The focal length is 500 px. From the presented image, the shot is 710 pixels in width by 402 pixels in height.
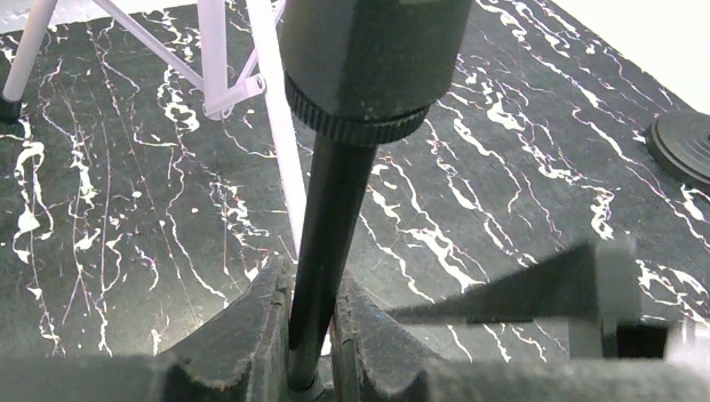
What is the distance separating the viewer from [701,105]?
1.993 ft

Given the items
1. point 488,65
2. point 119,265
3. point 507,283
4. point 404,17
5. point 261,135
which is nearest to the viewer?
point 404,17

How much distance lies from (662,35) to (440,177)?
41.0cm

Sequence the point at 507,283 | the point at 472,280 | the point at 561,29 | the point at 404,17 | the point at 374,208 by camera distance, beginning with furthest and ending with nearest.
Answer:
the point at 561,29, the point at 374,208, the point at 472,280, the point at 507,283, the point at 404,17

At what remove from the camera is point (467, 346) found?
35.1cm

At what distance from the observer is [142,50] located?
1.622ft

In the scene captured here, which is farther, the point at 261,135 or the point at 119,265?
the point at 261,135

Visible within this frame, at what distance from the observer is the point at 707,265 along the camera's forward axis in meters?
0.439

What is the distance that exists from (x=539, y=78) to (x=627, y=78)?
0.119 metres

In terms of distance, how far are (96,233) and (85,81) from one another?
180mm

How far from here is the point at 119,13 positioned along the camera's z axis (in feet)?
1.156

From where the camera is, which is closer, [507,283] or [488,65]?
[507,283]

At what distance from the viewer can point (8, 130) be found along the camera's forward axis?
398mm

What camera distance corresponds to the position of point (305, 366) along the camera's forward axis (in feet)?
0.406

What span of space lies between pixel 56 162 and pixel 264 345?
1.256 ft

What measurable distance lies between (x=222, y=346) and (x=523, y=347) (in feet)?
1.057

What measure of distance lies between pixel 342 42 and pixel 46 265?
1.140 ft

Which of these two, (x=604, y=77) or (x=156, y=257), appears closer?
(x=156, y=257)

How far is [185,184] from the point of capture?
39.6 centimetres

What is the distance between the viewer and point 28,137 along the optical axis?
1.304 ft

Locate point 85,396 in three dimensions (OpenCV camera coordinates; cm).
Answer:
(-1.7, 1.3, 3.0)

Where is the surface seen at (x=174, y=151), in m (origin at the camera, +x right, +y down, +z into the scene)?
(-0.156, -0.043, 0.416)

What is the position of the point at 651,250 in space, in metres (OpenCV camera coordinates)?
(0.254, 0.043, 0.440)
